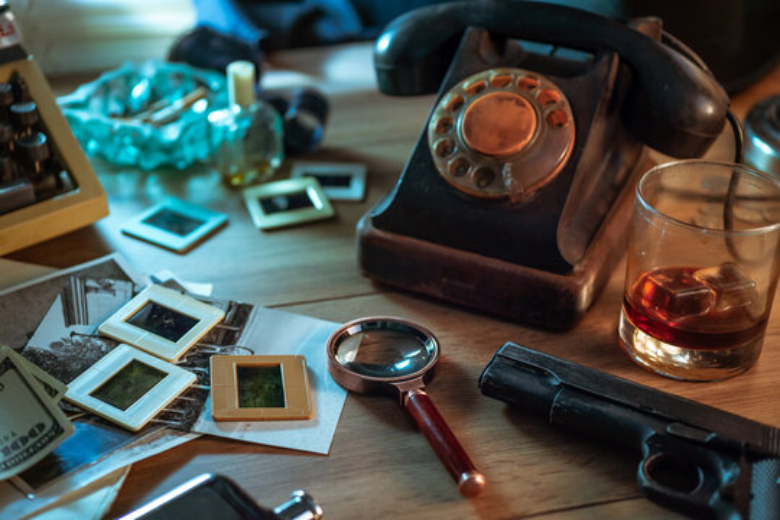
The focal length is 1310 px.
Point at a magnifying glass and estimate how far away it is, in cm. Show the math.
Pixel: (400, 377)
Edge pixels: (353, 321), (483, 487)
Size in the image = sqrt((483 - 353)^2 + (487 - 321)^2) = 211 px
True size ≈ 10.7 cm
Distance = focal length * true size / size in the image = 1310 * 10.7 / 211 = 66.4 cm
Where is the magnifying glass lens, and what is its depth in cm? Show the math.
Pixel: (384, 353)
Edge pixels: (335, 353), (434, 353)
Size in the image = 434 - 335 = 99 px
True size ≈ 5.0 cm
Distance = focal length * true size / size in the image = 1310 * 5.0 / 99 = 66.2 cm
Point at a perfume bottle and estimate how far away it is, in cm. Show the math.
Pixel: (246, 132)
Edge pixels: (240, 61), (250, 184)
Size in the image = sqrt((250 - 240)^2 + (184 - 61)^2) = 123 px
True size ≈ 8.0 cm
Distance = focal length * true size / size in the image = 1310 * 8.0 / 123 = 85.2 cm
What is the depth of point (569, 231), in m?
0.713
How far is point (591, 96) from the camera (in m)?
0.732
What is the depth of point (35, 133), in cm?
77.4
